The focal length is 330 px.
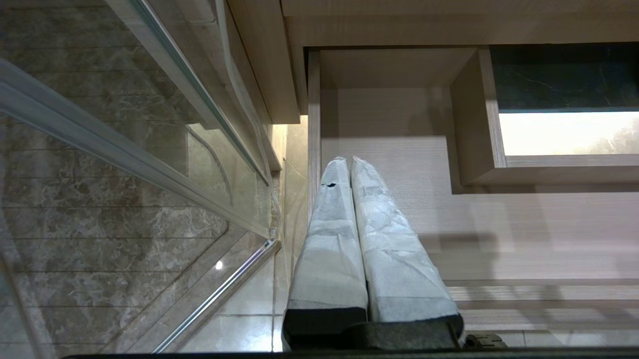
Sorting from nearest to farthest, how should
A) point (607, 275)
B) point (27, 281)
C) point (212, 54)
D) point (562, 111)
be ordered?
point (212, 54) → point (607, 275) → point (562, 111) → point (27, 281)

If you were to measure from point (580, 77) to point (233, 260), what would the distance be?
2.139 ft

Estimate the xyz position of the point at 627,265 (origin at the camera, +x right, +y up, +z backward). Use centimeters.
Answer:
(41.4, -11.5, -43.0)

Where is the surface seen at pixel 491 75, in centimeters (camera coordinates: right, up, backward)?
(20.8, 12.8, -39.0)

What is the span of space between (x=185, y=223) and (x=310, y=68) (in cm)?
40.2

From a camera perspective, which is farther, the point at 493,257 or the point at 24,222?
the point at 24,222

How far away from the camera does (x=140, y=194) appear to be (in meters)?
0.643

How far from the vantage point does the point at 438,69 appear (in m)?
0.444

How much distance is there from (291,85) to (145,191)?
41.1 centimetres

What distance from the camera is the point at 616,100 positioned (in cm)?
49.2

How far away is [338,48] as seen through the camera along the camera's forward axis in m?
0.400

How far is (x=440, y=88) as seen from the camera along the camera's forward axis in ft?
1.615

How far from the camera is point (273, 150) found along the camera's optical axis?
1.760ft

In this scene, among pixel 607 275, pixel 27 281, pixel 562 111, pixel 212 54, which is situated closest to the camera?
pixel 212 54

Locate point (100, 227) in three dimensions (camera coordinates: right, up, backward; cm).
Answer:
(-42.5, -9.2, -62.3)

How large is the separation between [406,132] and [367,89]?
3.60 inches

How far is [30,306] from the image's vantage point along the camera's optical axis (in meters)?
0.586

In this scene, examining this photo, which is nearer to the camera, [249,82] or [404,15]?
[404,15]

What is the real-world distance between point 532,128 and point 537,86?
0.073m

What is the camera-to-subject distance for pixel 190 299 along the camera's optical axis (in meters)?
0.582

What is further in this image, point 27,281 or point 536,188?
point 27,281

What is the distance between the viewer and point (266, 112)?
0.476 metres

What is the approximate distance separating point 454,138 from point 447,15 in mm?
194
